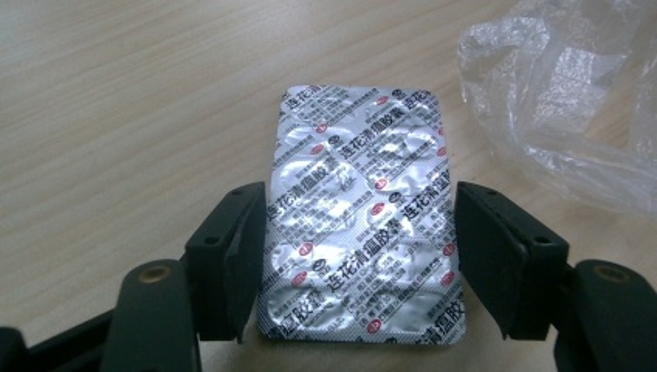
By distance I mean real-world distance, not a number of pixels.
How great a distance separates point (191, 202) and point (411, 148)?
7.4cm

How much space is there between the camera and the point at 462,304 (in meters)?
0.082

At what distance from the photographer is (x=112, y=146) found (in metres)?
0.122

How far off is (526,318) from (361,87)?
8.8 cm

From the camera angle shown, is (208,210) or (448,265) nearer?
(448,265)

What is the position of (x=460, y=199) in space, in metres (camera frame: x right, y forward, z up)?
(0.034, 0.087, -0.003)

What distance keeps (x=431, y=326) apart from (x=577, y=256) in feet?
0.203

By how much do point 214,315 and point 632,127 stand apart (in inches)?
5.75

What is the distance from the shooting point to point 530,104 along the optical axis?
0.107m

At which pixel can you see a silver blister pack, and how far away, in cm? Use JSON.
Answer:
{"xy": [364, 213], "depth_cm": 9.0}

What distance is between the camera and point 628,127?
0.404 feet

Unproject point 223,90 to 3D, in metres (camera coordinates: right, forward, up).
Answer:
(-0.041, 0.133, 0.038)

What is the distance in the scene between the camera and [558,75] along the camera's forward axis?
0.353 feet

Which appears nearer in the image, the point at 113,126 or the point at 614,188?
the point at 614,188

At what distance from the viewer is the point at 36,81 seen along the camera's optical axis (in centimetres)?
13.4

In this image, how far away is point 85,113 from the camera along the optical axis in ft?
0.419

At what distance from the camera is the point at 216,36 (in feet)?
0.474
